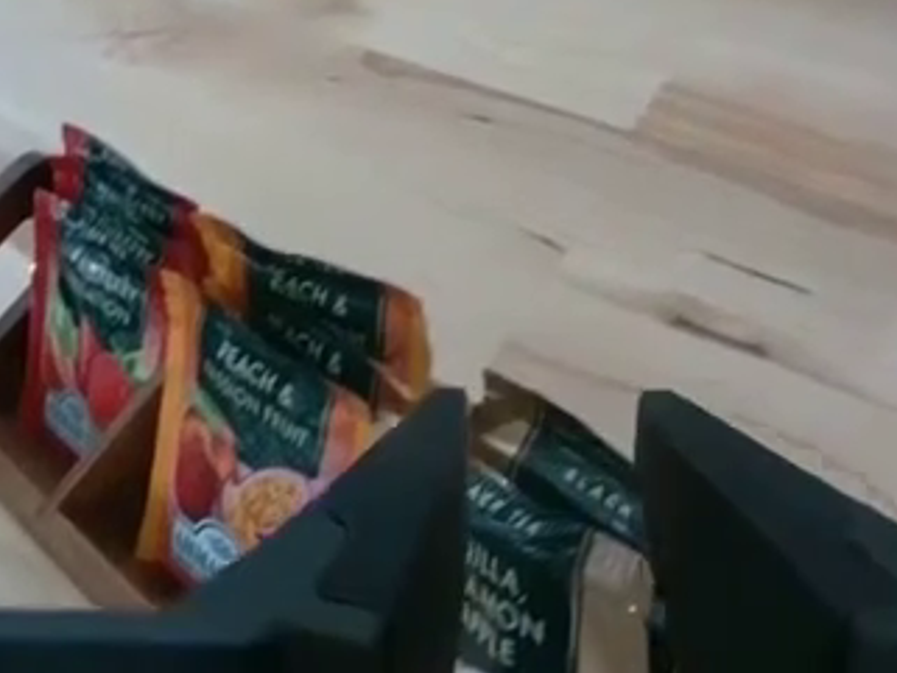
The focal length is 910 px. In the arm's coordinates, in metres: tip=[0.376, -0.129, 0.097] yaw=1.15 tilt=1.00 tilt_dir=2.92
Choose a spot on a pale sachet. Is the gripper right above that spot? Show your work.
Pale sachet: at (521, 573)
Where the gripper would land: (617, 540)
Offset right in the image ~ -0.016 m
Offset up in the image ~ -0.004 m
Image right, in the arm's axes = (cos(yaw), sin(yaw)) = (cos(1.15), sin(1.15)) = (0.408, 0.913)
Image up, in the arm's axes = (-sin(yaw), cos(yaw)) = (-0.913, 0.408)
Move = offset right * image right + offset up * image up = -0.016 * (0.408, 0.913) + (-0.004) * (-0.913, 0.408) = (-0.003, -0.016) m
Goal = tip + move = (0.376, -0.129) + (-0.003, -0.016) = (0.373, -0.145) m
Distance to move = sqrt((-0.003)**2 + (-0.016)**2) = 0.016 m
Lined up (within 0.02 m)? 0.016 < 0.02, so yes
